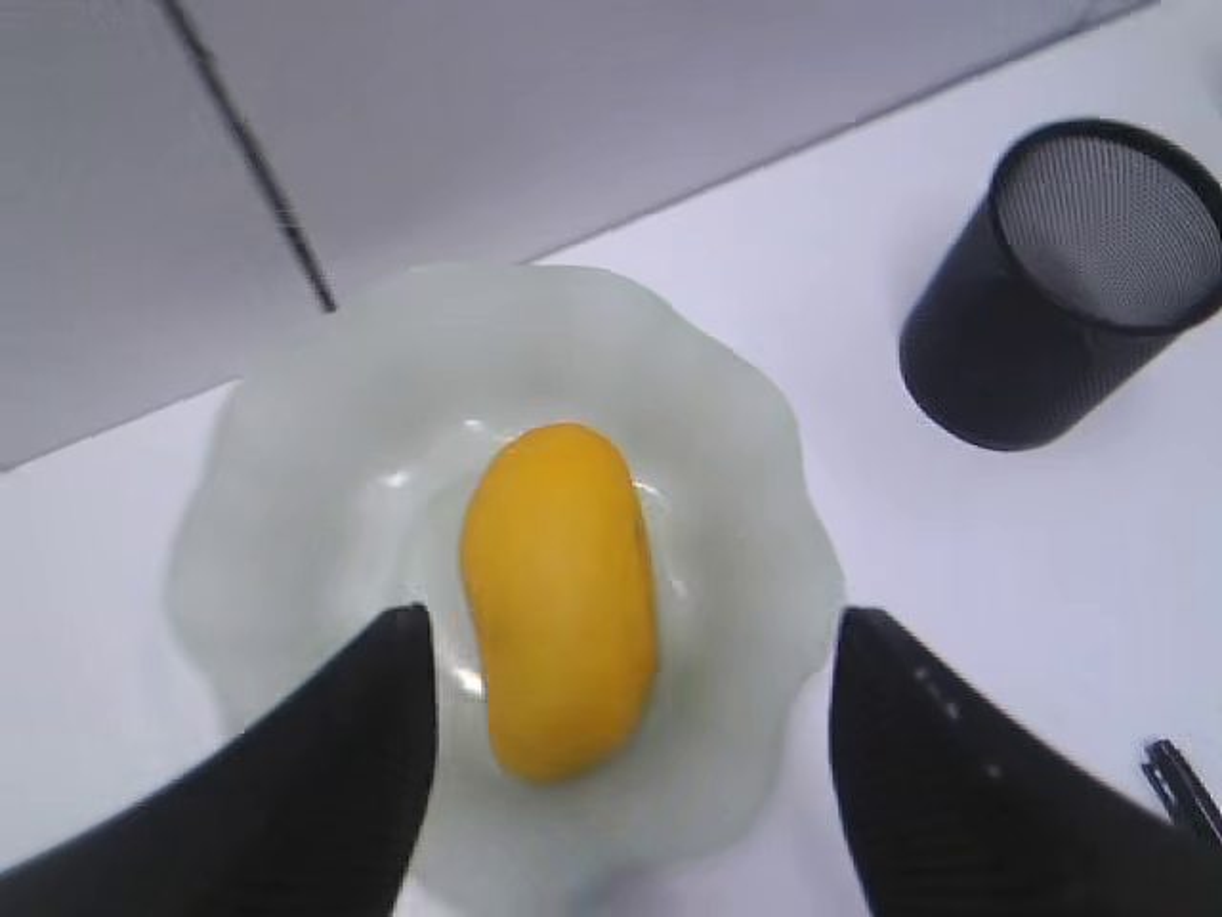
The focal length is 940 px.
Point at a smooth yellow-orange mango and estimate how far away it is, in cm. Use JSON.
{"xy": [558, 598], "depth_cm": 30.3}
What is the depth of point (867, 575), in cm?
36.0
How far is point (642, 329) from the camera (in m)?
0.343
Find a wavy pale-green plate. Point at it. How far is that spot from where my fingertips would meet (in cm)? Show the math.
Where the fingertips would meet: pixel (632, 703), depth ≈ 12.0 cm
Wavy pale-green plate: pixel (285, 476), depth ≈ 32.3 cm
Forward = object depth - fingertip depth = 32.3 - 12.0 = 20.3 cm
Right of the fingertips ≈ -11.4 cm
Down from the fingertips ≈ -1.8 cm
Distance = sqrt(forward^2 + right^2 + down^2) = sqrt(20.3^2 + (-11.4)^2 + (-1.8)^2) = 23.4 cm
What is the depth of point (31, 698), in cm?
33.3
